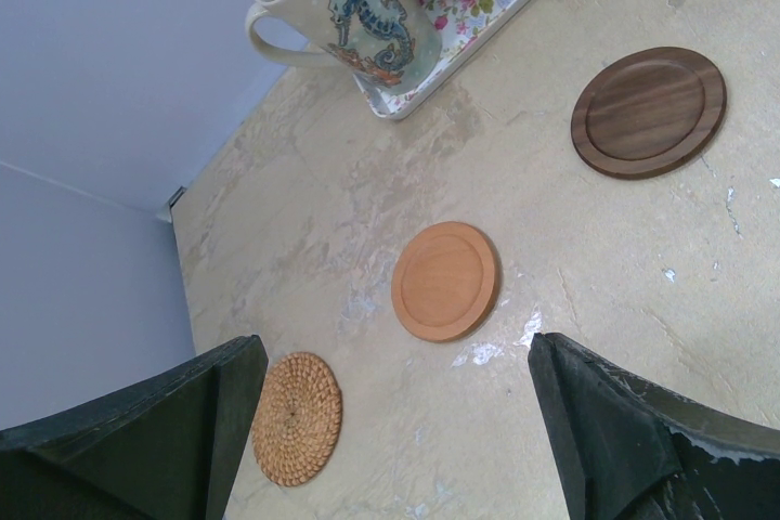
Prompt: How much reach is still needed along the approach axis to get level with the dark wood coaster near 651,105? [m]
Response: Around 0.186 m.

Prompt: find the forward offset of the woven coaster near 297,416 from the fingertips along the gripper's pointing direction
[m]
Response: Around 0.086 m.

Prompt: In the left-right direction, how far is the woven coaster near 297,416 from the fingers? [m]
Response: Left by 0.098 m.

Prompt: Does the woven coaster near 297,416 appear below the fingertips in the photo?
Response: Yes.

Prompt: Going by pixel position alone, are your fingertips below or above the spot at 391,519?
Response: Above.

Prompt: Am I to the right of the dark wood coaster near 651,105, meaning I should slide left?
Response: No.

